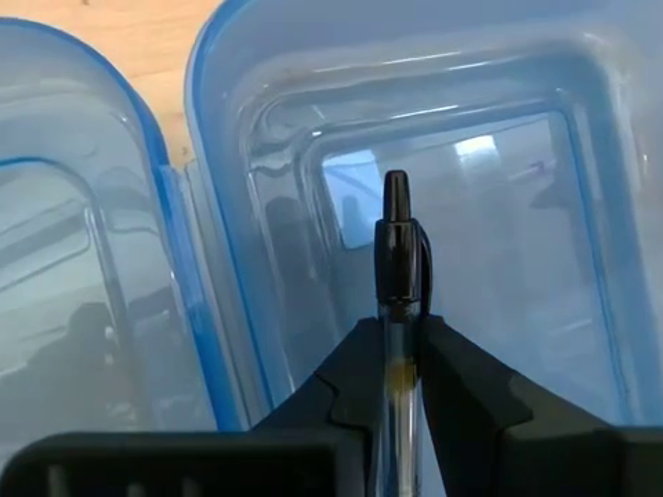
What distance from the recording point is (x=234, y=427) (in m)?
0.124

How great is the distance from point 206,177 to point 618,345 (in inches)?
5.66

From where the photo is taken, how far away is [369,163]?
5.17 inches

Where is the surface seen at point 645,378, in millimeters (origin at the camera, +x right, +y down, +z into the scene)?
(108, 45, 147)

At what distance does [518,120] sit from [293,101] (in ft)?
0.231

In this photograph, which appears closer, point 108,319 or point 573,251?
point 108,319

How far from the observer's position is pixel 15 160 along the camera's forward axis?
10.9 centimetres

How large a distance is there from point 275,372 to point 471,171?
8.4cm

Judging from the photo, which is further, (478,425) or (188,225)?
(188,225)

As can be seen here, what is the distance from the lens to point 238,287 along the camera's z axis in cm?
12.5

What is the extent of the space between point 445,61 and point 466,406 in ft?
0.346

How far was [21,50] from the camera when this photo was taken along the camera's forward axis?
10.8 centimetres

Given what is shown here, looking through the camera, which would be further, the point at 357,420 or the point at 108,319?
the point at 108,319

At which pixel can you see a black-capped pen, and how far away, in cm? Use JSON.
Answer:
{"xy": [398, 256], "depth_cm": 9.9}

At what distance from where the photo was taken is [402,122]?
0.436 feet

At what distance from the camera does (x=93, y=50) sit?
0.377 feet

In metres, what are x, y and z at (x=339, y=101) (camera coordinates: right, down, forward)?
(0.002, -0.043, 0.130)

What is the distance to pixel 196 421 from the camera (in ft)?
0.399
